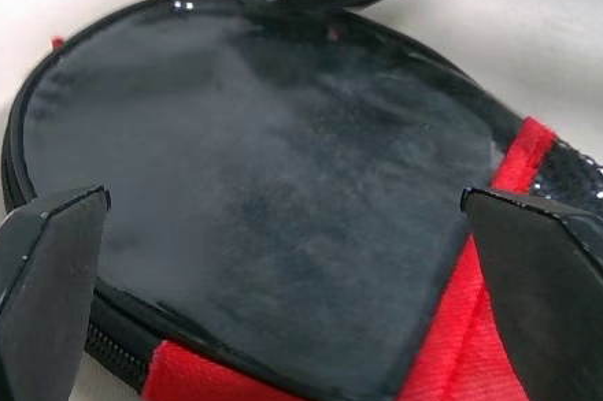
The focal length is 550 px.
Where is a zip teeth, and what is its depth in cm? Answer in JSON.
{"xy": [114, 357], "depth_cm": 13.2}
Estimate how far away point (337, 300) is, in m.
0.145
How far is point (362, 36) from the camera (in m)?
0.231
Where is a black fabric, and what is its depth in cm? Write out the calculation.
Location: (285, 159)
Edge pixels: (35, 73), (453, 263)
Size in pixels = √((453 - 35)² + (263 - 73)²) = 459 px
Real size ≈ 14.9 cm
Distance = focal length × real size / size in pixels = 550 × 14.9 / 459 = 17.9 cm
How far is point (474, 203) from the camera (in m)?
0.101
